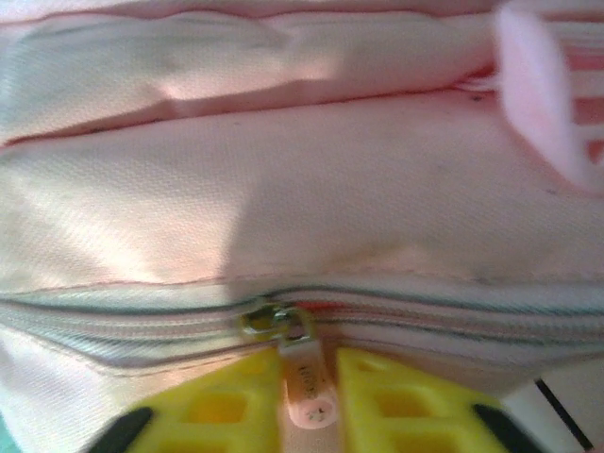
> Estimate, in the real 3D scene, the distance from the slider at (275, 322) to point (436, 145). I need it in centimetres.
about 6.2cm
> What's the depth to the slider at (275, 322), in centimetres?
about 9.8cm
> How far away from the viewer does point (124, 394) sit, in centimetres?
about 10.3cm
